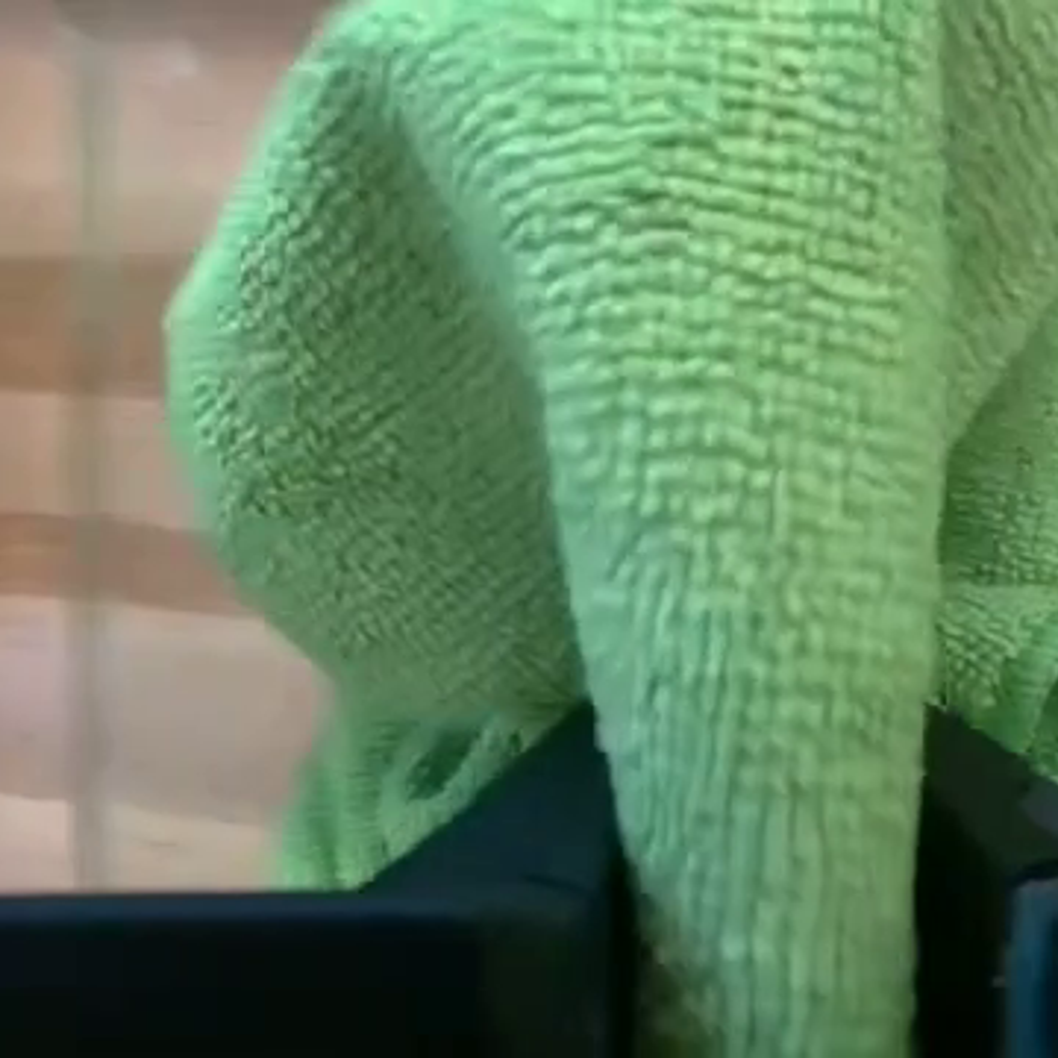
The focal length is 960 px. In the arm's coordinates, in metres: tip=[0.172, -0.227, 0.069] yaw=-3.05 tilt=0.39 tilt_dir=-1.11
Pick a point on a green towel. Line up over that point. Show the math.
Green towel: pixel (700, 383)
Where the gripper would land: (749, 697)
Error right in the picture: about -0.001 m
Error up in the picture: about 0.028 m
Picture right, in the arm's axes = (cos(yaw), sin(yaw)) = (cos(-3.05), sin(-3.05)) = (-0.996, -0.091)
Picture up, in the arm's axes = (-sin(yaw), cos(yaw)) = (0.091, -0.996)
Move = error right * picture right + error up * picture up = -0.001 * (-0.996, -0.091) + 0.028 * (0.091, -0.996) = (0.004, -0.028) m
New position = tip + move = (0.172, -0.227) + (0.004, -0.028) = (0.176, -0.255) m
Length of the move = sqrt(0.004^2 + (-0.028)^2) = 0.028 m
Already lined up (within 0.02 m)? 0.028 >= 0.02, so no
